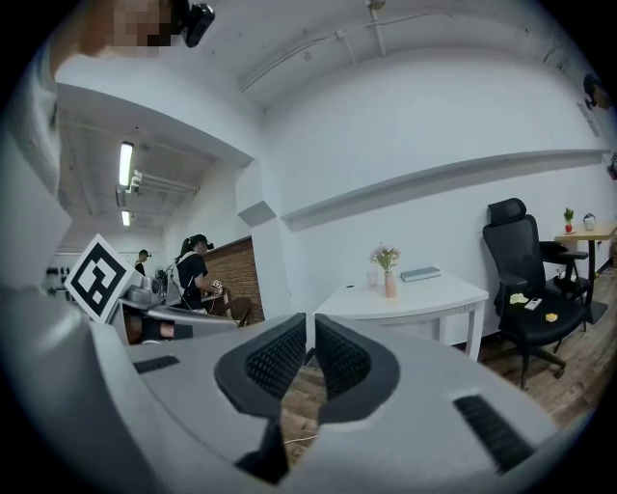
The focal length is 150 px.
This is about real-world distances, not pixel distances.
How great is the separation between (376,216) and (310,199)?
1.895ft

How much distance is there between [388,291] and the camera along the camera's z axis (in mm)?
698

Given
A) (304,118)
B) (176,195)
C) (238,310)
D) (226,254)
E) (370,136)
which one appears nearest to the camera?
(370,136)

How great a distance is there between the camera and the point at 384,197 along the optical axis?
109.5cm

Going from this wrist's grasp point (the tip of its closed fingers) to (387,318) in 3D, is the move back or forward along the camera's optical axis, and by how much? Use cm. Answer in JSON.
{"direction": "forward", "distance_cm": 44.2}

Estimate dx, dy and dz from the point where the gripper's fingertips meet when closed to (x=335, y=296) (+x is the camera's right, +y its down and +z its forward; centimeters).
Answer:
(18.0, 29.9, 83.1)

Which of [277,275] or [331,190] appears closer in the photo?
[331,190]

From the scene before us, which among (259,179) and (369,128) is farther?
(259,179)

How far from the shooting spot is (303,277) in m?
1.45

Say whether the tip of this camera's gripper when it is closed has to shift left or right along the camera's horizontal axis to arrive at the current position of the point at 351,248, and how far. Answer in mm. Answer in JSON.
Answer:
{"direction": "right", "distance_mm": 369}

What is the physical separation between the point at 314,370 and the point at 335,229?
1.33 metres

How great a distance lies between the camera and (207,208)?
7.693ft

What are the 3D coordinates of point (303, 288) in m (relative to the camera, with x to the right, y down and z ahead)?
(-0.062, 0.454, 1.441)

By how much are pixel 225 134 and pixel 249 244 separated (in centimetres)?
134.6

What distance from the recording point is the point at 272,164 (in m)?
1.50

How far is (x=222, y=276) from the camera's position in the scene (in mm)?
2240

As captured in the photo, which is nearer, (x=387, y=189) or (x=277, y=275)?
(x=387, y=189)

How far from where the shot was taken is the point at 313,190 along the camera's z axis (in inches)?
48.63

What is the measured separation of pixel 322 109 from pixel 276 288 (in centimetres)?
192.7

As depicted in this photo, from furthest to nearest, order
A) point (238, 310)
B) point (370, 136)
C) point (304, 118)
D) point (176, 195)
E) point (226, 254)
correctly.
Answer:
point (176, 195), point (226, 254), point (238, 310), point (304, 118), point (370, 136)

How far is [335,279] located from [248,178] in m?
1.37

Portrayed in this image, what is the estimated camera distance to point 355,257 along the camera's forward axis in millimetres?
1203

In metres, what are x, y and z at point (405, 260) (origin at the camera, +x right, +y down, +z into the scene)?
(0.745, 0.122, 1.008)

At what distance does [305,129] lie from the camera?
1302 millimetres

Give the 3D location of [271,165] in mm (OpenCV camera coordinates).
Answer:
(-427, -888, 1495)

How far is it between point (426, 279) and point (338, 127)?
143.6cm

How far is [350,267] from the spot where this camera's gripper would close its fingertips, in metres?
1.18
